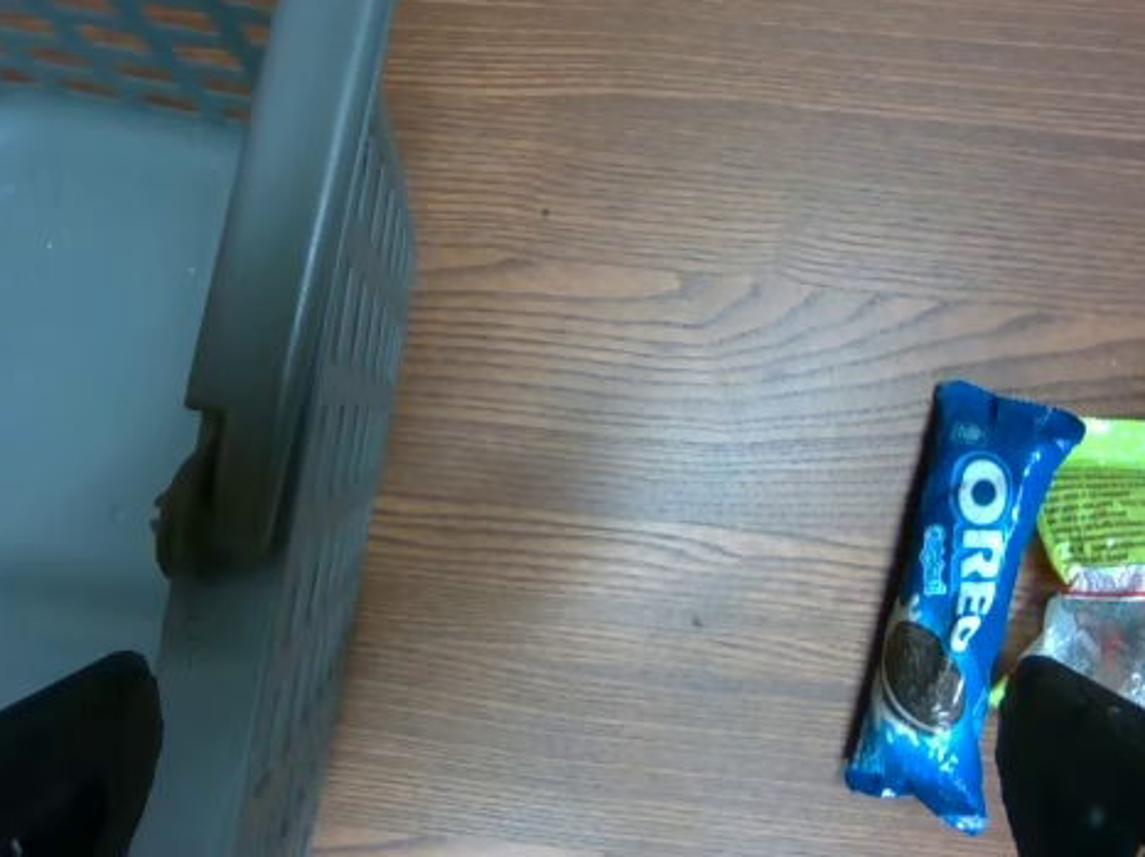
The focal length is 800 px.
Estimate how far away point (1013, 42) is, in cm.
40.1
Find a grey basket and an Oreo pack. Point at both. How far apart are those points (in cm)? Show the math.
Grey basket: pixel (99, 232), depth ≈ 38.2 cm
Oreo pack: pixel (1003, 438), depth ≈ 36.4 cm
Offset in the image plane ≈ 43.8 cm
Depth offset = 38.2 - 36.4 = 1.8 cm
Straight-line distance = √(offset in the image plane² + depth offset²) = √(43.8² + 1.8²) = 43.8 cm
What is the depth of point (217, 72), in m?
0.321
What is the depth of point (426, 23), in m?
0.392
